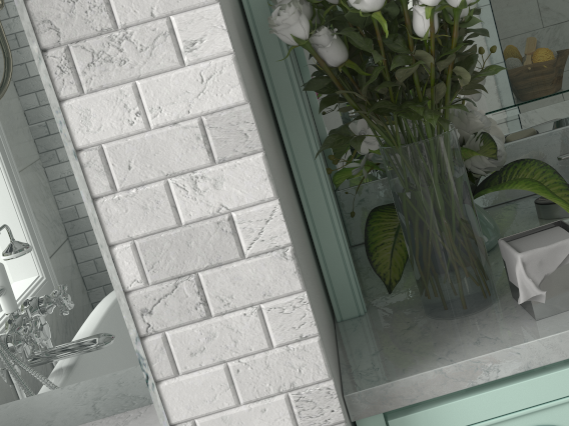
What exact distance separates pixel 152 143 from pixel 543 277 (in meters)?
0.62

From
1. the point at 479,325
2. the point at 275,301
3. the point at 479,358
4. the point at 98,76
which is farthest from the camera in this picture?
the point at 479,325

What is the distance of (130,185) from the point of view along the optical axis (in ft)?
3.88

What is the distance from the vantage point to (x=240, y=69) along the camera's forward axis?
1.15m

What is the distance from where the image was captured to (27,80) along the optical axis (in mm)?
1332

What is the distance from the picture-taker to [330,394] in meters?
1.25

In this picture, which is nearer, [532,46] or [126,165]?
[126,165]

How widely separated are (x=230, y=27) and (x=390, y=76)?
31cm

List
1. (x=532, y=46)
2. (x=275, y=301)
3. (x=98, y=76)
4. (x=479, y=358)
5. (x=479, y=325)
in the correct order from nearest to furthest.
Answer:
1. (x=98, y=76)
2. (x=275, y=301)
3. (x=479, y=358)
4. (x=479, y=325)
5. (x=532, y=46)

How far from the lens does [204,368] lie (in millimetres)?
1249

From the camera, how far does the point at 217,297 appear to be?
1.22 meters

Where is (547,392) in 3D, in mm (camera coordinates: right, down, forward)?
(397, 272, 1332)

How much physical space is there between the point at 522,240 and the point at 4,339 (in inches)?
32.6

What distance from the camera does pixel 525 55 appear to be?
6.28 ft

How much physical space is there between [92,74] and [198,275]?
0.30m

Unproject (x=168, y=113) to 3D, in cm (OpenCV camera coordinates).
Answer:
(-15, -13, 116)

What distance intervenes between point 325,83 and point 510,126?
0.72 metres

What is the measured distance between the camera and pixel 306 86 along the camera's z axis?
1.39 metres

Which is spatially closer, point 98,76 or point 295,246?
point 98,76

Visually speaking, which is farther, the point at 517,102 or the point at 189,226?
the point at 517,102

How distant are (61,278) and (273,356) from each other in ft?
1.24

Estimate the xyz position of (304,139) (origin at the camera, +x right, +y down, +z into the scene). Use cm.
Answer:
(3, -13, 153)

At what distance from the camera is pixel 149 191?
118 centimetres
